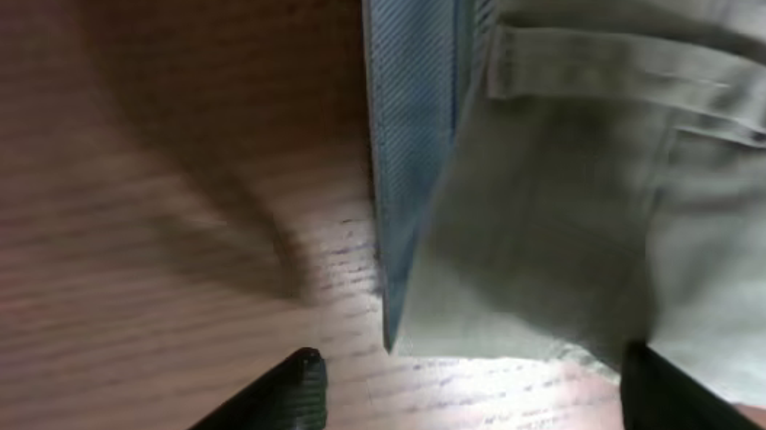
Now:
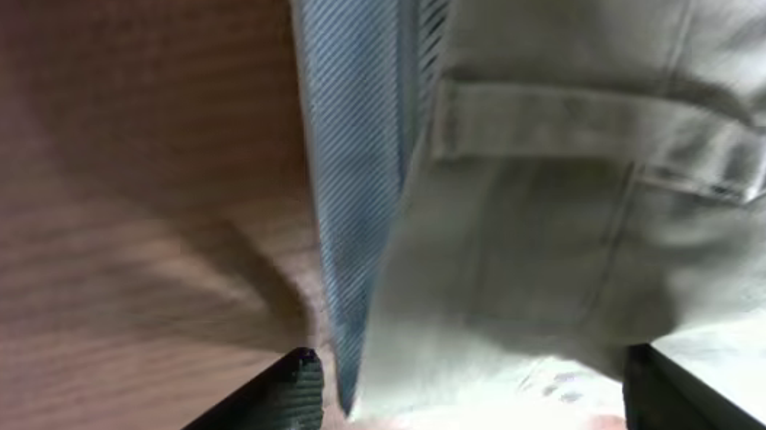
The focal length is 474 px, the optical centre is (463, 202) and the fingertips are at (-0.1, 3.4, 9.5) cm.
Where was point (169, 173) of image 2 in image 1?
[212, 125]
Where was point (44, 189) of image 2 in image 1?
[91, 137]
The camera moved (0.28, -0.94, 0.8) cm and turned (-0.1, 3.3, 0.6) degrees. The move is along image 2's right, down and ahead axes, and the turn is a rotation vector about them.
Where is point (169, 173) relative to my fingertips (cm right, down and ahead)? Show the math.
In image 1: (212, 125)
Lens distortion: small
Without the rotation = (212, 125) rotated by (0.1, -3.3, -0.6) degrees = (175, 124)
Shift in y = 124 − 173 = -49 px
Pixels from centre = 124 − 202 = -78 px
Depth = (focal length × move down − pixels from centre × move ahead) / shift = (474 × (-0.94) − (-78) × 0.8) / (-49) = (-445.56 − (-62.4)) / (-49) = -383.16 / (-49) = 7.8 cm
Right of the camera = (x − centre x) × depth / focal length = (169 − 463) × 7.8 / 474 = -4.8 cm
Down from the camera = (y − centre y) × depth / focal length = (173 − 202) × 7.8 / 474 = -0.5 cm
Offset = (right, down, depth) − fingertips = (-4.8, -0.5, 7.8) − (-0.1, 3.4, 9.5) = (-4.7, -3.9, -1.7) cm
Would the fingertips close on that exact spot? no
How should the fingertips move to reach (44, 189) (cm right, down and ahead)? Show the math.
In image 1: (91, 137)
Lens distortion: small
Without the rotation = (91, 137) rotated by (0.1, -3.3, -0.6) degrees = (44, 137)
Shift in y = 137 − 189 = -52 px
Pixels from centre = 137 − 202 = -65 px
Depth = (focal length × move down − pixels from centre × move ahead) / shift = (474 × (-0.94) − (-65) × 0.8) / (-52) = (-445.56 − (-52)) / (-52) = -393.56 / (-52) = 7.6 cm
Right of the camera = (x − centre x) × depth / focal length = (44 − 463) × 7.6 / 474 = -6.7 cm
Down from the camera = (y − centre y) × depth / focal length = (189 − 202) × 7.6 / 474 = -0.2 cm
Offset = (right, down, depth) − fingertips = (-6.7, -0.2, 7.6) − (-0.1, 3.4, 9.5) = (-6.6, -3.6, -1.9) cm
Would the fingertips close on that exact spot? no
